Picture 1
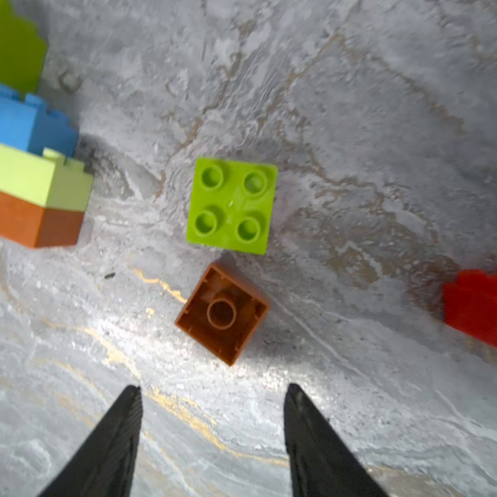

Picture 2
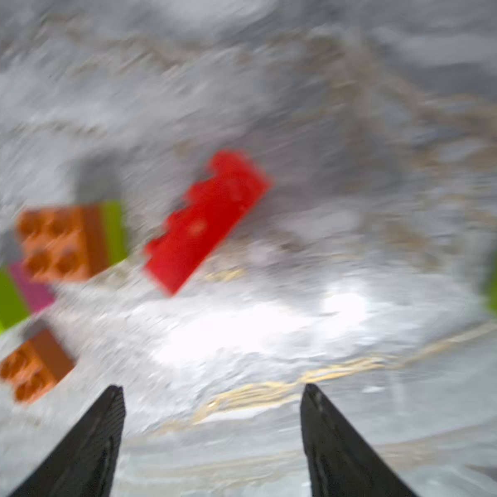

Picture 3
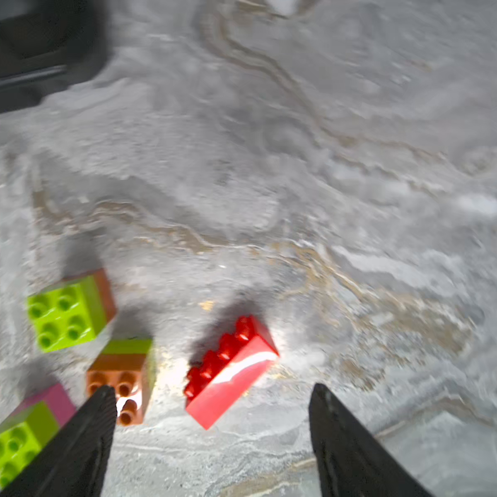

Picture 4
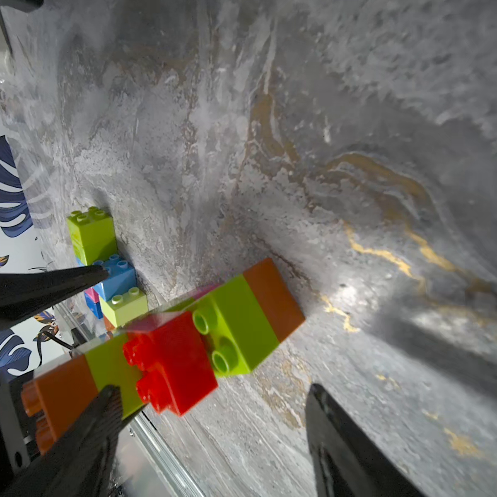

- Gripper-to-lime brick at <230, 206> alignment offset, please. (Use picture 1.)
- In the wrist camera view, aligning the jaws with the lime brick at <230, 206> takes a move of 0.01 metres right and 0.05 metres up.
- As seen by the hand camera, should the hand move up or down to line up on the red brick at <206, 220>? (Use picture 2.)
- In the camera picture, the vertical way to aim at the red brick at <206, 220> is up.
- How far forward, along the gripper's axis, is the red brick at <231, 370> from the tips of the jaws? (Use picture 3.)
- The approach-axis offset between the TCP and the red brick at <231, 370> is 0.05 metres.
